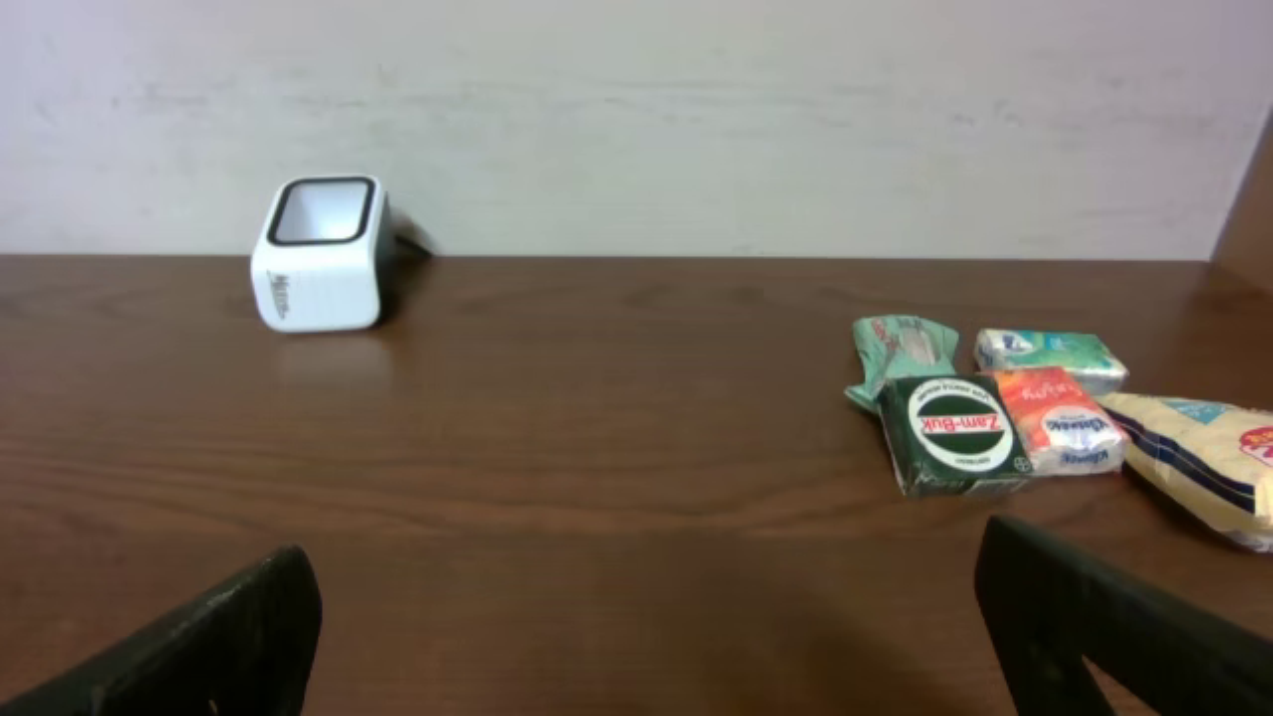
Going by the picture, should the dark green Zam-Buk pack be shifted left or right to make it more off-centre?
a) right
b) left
a
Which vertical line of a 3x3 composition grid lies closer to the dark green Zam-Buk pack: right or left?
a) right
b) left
a
